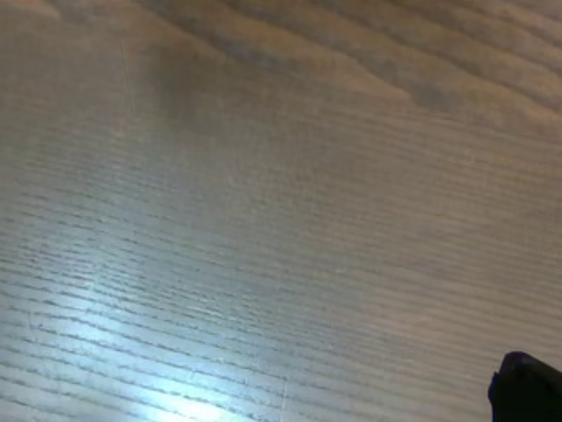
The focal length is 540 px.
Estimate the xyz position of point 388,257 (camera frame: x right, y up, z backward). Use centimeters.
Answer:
(5.0, -2.2, -25.9)

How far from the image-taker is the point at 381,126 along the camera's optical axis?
249mm

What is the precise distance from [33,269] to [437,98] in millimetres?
201

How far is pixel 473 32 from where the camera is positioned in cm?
24.8

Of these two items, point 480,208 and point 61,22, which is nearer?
point 61,22

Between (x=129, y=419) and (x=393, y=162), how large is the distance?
17.5 cm

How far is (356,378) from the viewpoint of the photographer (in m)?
0.267

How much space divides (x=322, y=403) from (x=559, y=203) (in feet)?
0.487

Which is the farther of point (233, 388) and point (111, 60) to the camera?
point (233, 388)

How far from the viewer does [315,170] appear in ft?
0.813

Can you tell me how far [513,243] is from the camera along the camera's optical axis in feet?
0.874

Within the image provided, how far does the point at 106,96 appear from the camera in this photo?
0.754 feet

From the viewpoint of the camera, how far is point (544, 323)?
0.275 meters

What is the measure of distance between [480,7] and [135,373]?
0.232m

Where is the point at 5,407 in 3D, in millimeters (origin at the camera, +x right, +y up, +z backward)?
(-132, -94, -246)

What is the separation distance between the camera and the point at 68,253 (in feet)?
0.782

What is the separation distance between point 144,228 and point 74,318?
5.4 centimetres

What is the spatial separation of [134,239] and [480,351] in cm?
17.6

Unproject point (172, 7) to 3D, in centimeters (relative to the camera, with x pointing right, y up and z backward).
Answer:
(-4.8, 8.9, -22.8)

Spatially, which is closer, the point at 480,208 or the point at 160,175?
the point at 160,175

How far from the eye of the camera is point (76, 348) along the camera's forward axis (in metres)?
0.246
